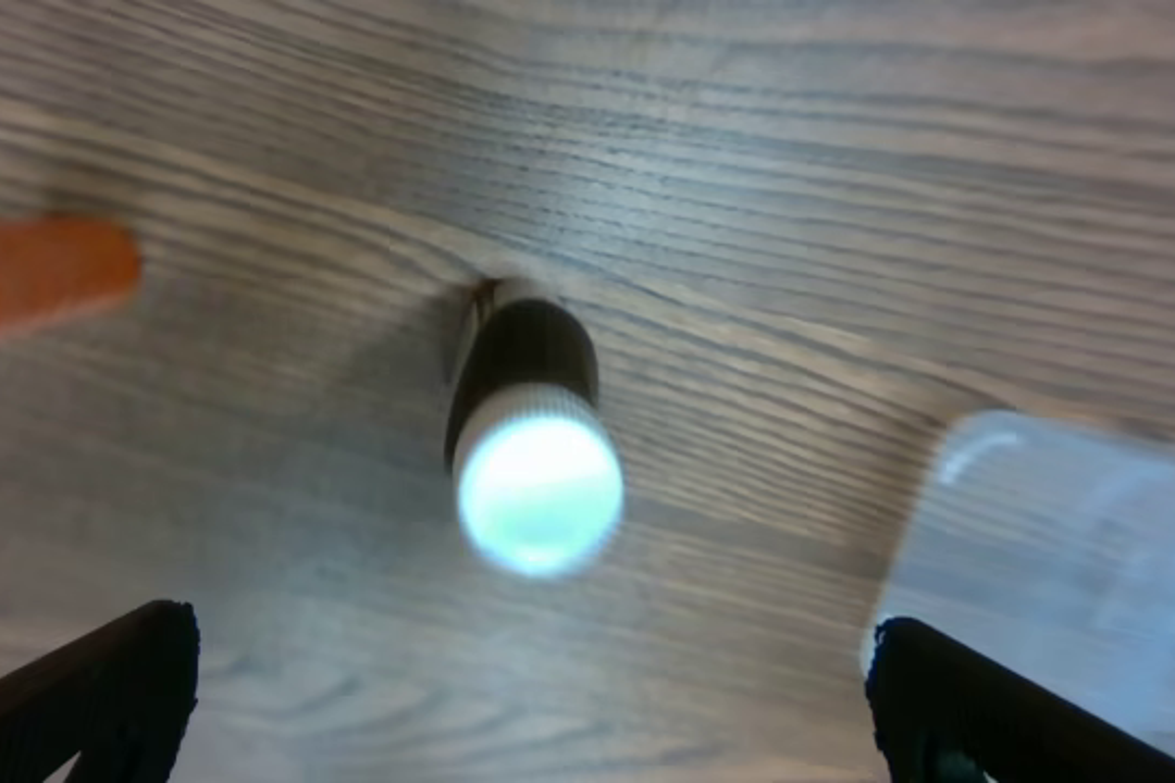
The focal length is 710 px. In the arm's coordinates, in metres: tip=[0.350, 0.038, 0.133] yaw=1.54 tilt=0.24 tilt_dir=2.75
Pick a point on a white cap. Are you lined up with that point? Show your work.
White cap: pixel (536, 466)
Going straight down, the gripper lands at: (512, 548)
Gap right in the picture ≈ 0.004 m
Gap up in the picture ≈ 0.016 m
Picture right, in the arm's axes = (cos(yaw), sin(yaw)) = (cos(1.54), sin(1.54)) = (0.031, 1.000)
Picture up, in the arm's axes = (-sin(yaw), cos(yaw)) = (-1.000, 0.031)
Move = gap right * picture right + gap up * picture up = 0.004 * (0.031, 1.000) + 0.016 * (-1.000, 0.031) = (-0.016, 0.004) m
Target = tip + move = (0.350, 0.038) + (-0.016, 0.004) = (0.334, 0.042) m
Distance to move = sqrt((-0.016)^2 + 0.004^2) = 0.016 m
Lined up (within 0.02 m)? 0.016 < 0.02, so yes
